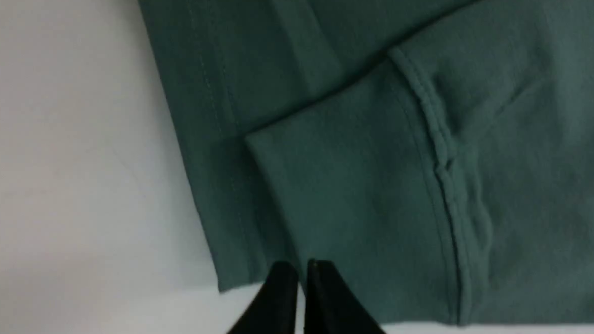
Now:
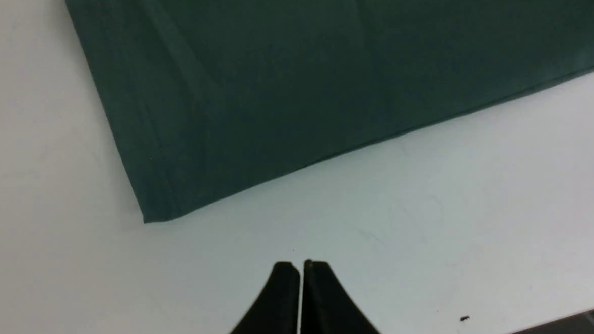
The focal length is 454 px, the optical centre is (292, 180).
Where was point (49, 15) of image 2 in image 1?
out of view
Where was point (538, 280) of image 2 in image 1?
out of view
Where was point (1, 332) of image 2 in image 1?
out of view
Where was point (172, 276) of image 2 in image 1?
out of view
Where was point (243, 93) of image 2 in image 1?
[387, 99]
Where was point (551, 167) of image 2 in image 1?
out of view
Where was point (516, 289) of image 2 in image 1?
out of view
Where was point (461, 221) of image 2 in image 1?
out of view
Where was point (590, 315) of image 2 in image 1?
out of view
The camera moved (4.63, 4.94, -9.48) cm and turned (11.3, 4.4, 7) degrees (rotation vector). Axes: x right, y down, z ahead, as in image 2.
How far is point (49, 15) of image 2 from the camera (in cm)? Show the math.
Match in image 1: out of view, so can't triangulate
Depth by eye ≈ 24.5 cm
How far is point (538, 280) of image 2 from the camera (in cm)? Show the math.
Match in image 1: out of view, so can't triangulate
Depth by eye ≈ 28.5 cm
